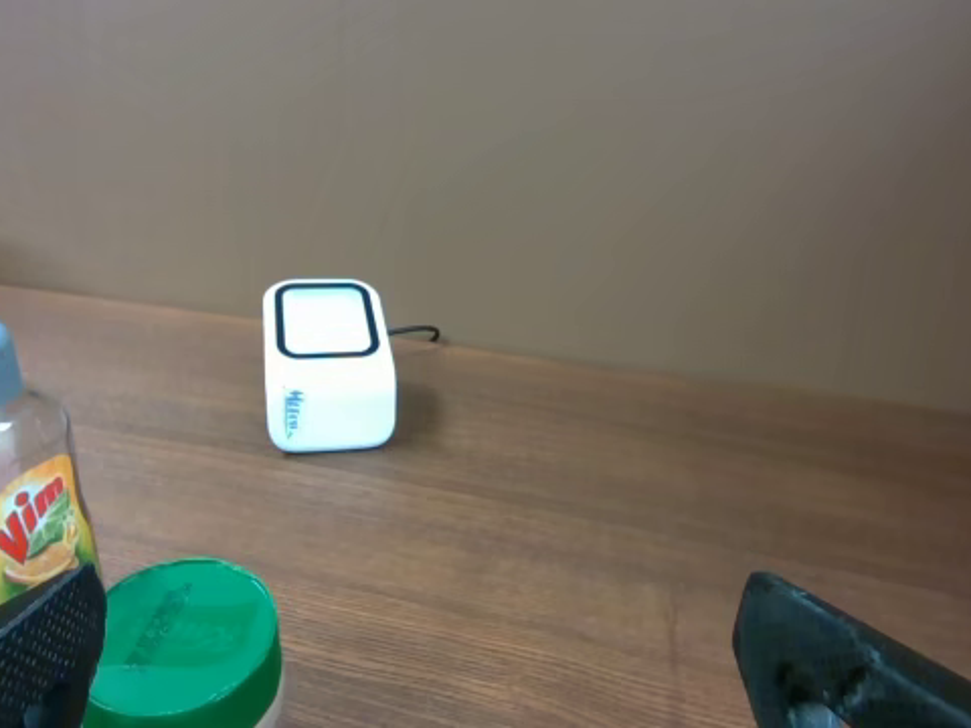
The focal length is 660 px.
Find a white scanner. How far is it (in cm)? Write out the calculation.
Position in the image: (330, 365)
Edge pixels: (265, 367), (392, 363)
Span in pixels = sqrt((392 - 265)^2 + (367 - 363)^2) = 127 px
Actual span: about 8.7 cm
Depth = focal length * actual span / span in pixels = 660 * 8.7 / 127 = 45.2 cm
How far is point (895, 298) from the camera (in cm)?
54.5
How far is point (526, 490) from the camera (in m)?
0.43
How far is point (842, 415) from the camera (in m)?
0.55
